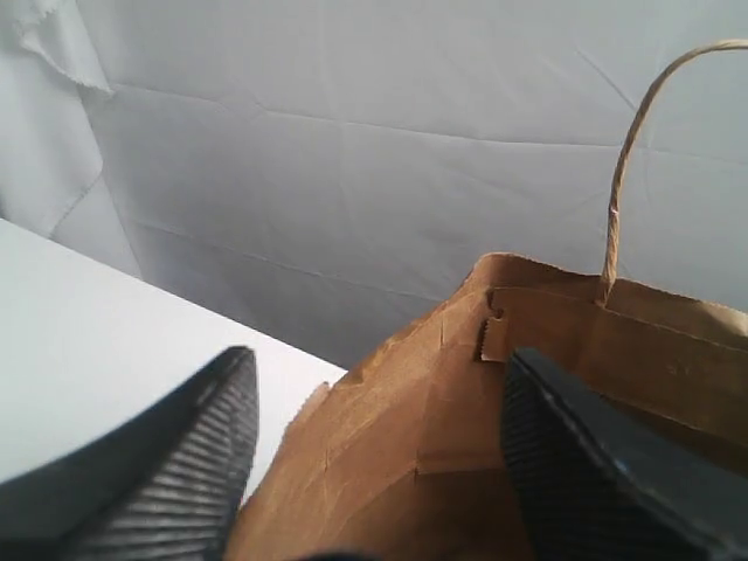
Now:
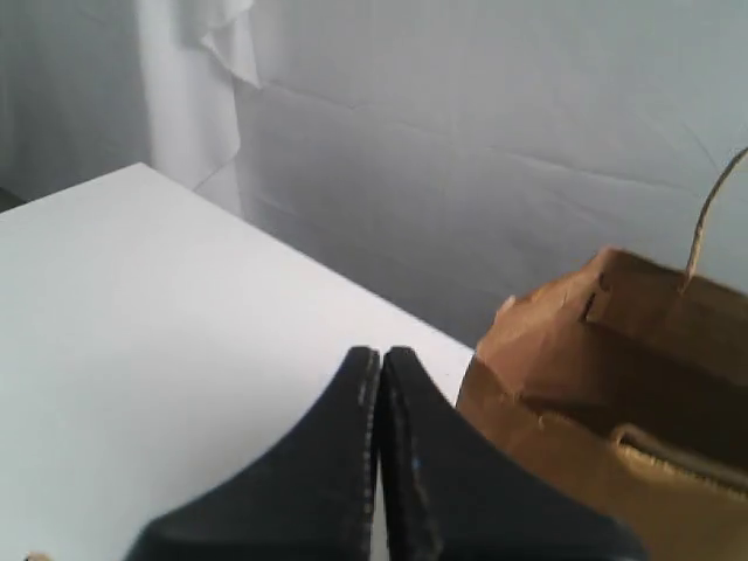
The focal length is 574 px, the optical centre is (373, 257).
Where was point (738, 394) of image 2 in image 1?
[705, 438]
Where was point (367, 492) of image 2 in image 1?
on the gripper
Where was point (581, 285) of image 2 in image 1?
[462, 315]
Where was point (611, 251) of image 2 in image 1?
[497, 258]
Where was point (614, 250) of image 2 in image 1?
[500, 256]
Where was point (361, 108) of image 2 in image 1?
[226, 99]
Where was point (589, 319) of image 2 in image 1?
[485, 357]
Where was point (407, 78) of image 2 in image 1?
[268, 57]
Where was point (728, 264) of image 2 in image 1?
[669, 227]
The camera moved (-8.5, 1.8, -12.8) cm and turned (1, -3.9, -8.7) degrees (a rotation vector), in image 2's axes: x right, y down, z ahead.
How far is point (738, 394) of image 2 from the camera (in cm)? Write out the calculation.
Same point in image 1: (705, 438)
Lens distortion: small
Corrected for the turn = (705, 438) rotated by (-1, 3.9, 8.7) degrees = (727, 511)
Disparity in y = 511 - 394 = 117 px
Pixels from centre = 511 - 257 = 254 px
Depth = (focal length * move down - pixels from centre * move ahead) / disparity = (574 * 1.8 - 254 * (-12.8)) / 117 = (1033.2 - (-3251.2)) / 117 = 4284.4 / 117 = 36.6 cm
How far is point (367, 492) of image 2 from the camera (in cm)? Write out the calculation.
Same point in image 1: it moves with the camera, so can't triangulate
Estimated depth ~ 6.6 cm
